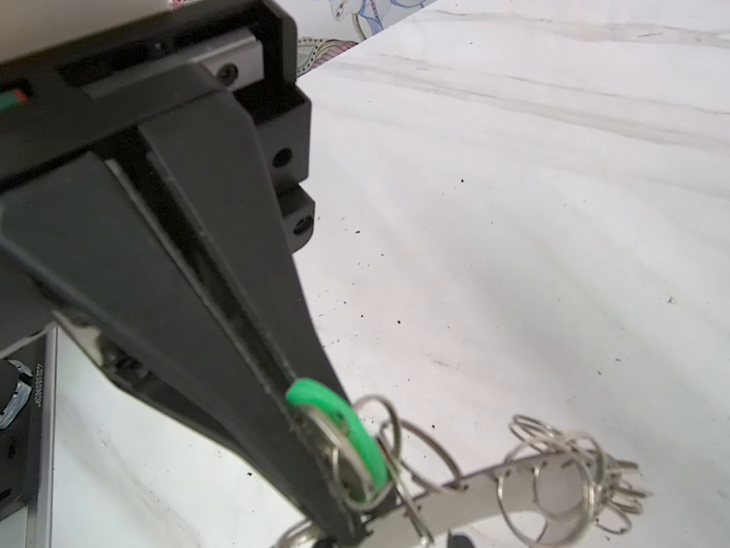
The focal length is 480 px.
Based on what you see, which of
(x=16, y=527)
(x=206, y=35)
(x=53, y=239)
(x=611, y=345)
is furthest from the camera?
(x=16, y=527)

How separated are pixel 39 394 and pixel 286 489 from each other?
40.9 cm

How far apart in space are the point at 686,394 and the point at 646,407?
0.02 m

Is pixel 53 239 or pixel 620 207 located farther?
pixel 620 207

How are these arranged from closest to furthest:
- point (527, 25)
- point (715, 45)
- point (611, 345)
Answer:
point (611, 345), point (715, 45), point (527, 25)

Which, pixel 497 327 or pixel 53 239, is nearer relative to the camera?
pixel 53 239

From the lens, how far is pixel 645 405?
0.842 feet

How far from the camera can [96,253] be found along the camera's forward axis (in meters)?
0.08

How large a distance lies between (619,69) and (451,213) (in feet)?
0.71

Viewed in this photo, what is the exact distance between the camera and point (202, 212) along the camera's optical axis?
0.09 m

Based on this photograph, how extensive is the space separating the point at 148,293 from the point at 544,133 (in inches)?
15.99

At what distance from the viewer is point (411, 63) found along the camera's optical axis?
0.56 meters

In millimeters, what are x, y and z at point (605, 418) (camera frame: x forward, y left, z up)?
(259, -136, -76)

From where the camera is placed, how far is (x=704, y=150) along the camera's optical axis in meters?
0.35

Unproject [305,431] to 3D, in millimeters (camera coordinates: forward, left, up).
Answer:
(84, 10, -26)

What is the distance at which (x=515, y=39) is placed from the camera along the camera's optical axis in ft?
1.71

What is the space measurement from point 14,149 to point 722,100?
1.537ft

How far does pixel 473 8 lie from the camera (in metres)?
0.59

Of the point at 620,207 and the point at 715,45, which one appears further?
the point at 715,45

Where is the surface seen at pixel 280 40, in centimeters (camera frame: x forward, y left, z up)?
(11.8, 2.0, 5.2)

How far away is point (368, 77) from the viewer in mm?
569

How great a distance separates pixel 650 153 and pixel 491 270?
0.16 metres

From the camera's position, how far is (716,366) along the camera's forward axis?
0.26 m
